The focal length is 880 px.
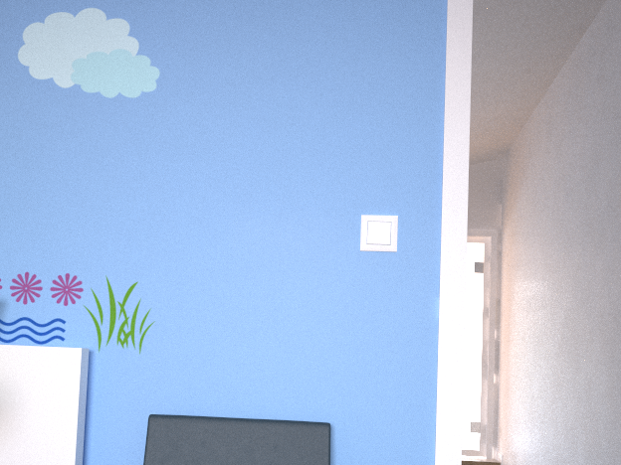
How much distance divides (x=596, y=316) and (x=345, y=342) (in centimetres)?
327

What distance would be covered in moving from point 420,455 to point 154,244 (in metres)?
0.75

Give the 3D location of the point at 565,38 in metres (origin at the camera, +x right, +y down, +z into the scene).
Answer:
(1.51, -1.15, 5.46)

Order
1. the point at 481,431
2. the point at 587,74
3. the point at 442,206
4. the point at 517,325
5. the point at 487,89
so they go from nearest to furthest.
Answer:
the point at 442,206 < the point at 587,74 < the point at 487,89 < the point at 517,325 < the point at 481,431

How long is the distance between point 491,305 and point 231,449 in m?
6.76

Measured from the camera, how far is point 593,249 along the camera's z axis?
16.3ft

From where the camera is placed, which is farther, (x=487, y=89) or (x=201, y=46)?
(x=487, y=89)

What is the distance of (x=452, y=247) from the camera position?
6.32 ft

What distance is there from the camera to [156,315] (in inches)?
76.9

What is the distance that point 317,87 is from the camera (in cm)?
201

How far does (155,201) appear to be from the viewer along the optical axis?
1.99 m

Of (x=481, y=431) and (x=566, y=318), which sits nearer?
(x=566, y=318)

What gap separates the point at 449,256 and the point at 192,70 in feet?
2.36

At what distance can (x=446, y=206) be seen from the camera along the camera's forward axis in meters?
1.94

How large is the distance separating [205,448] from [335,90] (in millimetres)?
840

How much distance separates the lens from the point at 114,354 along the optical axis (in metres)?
1.95

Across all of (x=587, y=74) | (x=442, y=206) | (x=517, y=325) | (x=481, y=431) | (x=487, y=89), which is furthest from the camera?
(x=481, y=431)

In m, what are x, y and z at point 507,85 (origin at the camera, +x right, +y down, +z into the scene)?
(1.33, -0.99, 6.19)

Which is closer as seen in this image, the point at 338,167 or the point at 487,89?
the point at 338,167

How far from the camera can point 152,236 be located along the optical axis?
1.98 m

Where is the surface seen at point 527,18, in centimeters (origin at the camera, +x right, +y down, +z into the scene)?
(118, -116, 499)

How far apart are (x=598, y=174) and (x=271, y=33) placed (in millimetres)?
3352

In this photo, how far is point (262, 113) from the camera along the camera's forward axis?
2.01 m
